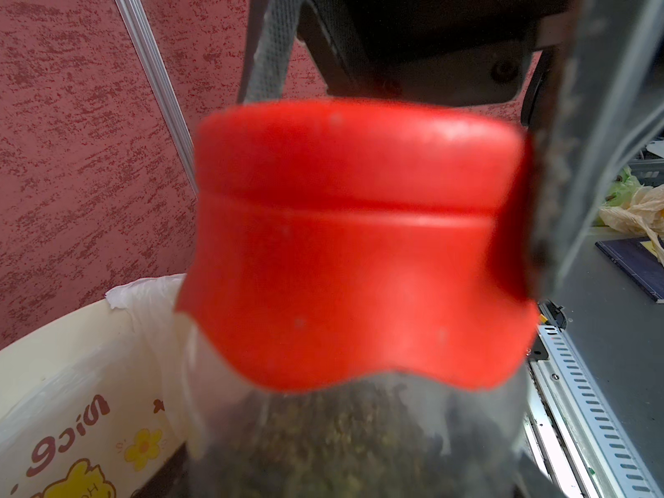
Give me the depth of the point at (278, 22). I need it in cm. A rough figure will do.
8
Can you tell me whether the point at (618, 303) or the point at (113, 437) is closer to the camera?
point at (113, 437)
Who's closer to the camera, the point at (628, 429) or the point at (568, 327)?
point at (628, 429)
Is the point at (660, 412) nearer to the point the photo was taken from than the point at (63, 105)?
yes
how far apart the point at (618, 303) and the point at (113, 437)
I need it in cm. A rough figure will do.
83
